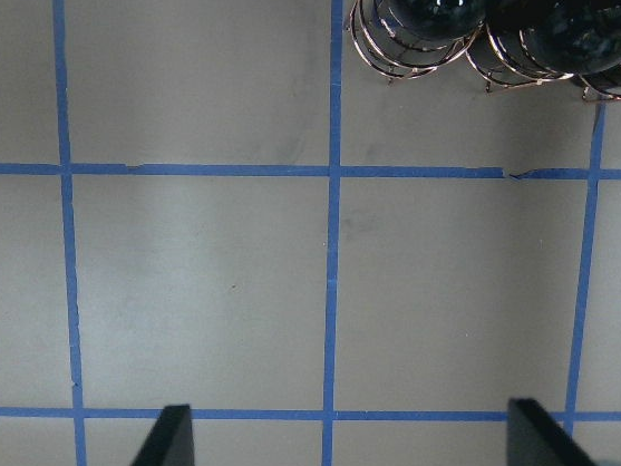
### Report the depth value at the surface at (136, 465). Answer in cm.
roughly 11.3 cm

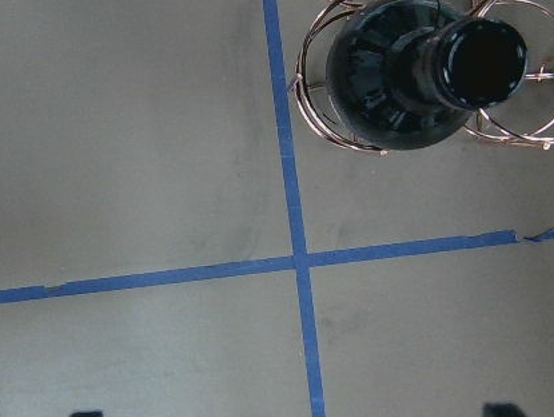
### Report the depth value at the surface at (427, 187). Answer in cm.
roughly 44.5 cm

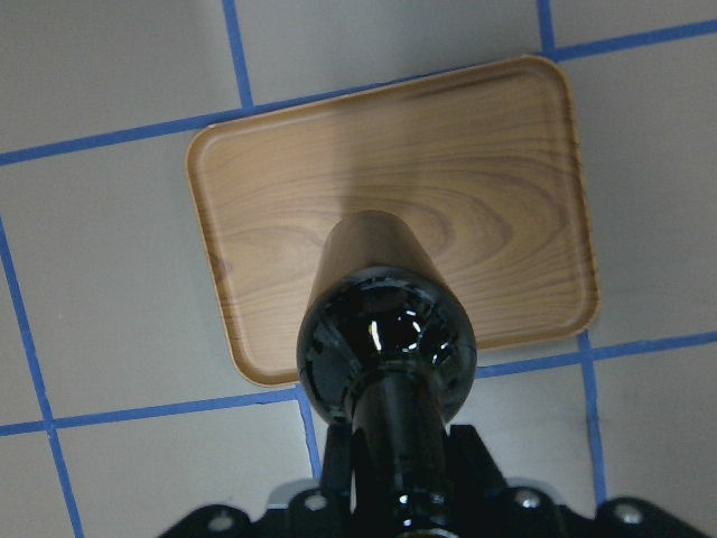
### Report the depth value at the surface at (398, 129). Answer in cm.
roughly 41.7 cm

